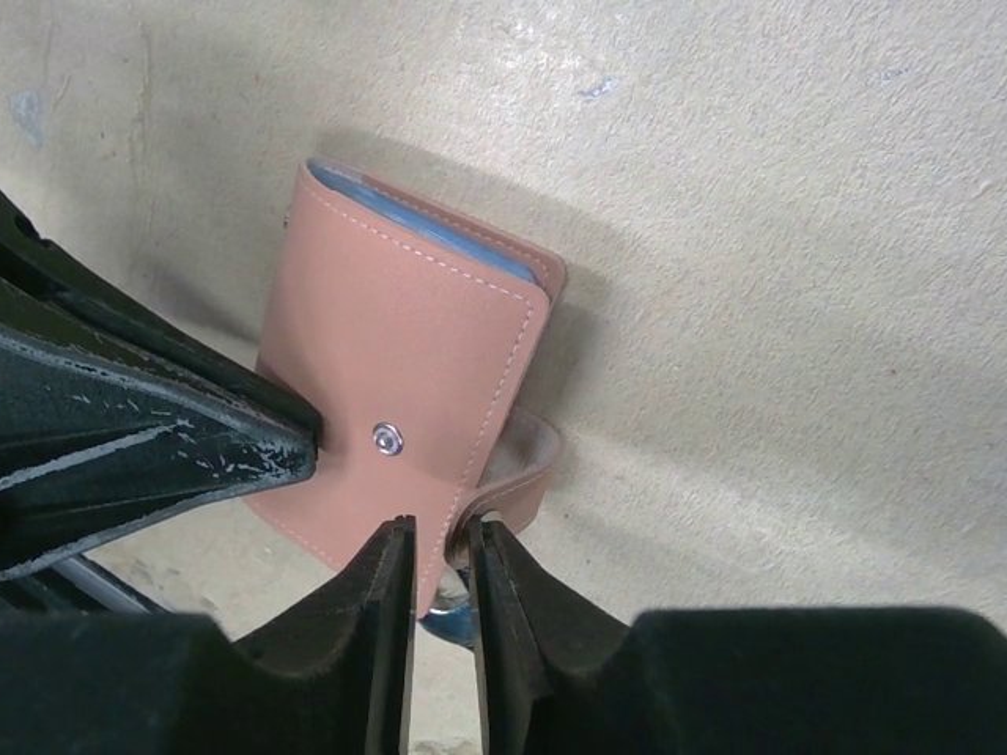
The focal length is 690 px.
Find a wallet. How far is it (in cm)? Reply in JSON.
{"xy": [414, 294], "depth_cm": 15.4}
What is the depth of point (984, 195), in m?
0.127
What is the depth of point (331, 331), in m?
0.169
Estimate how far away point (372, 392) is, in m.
0.169
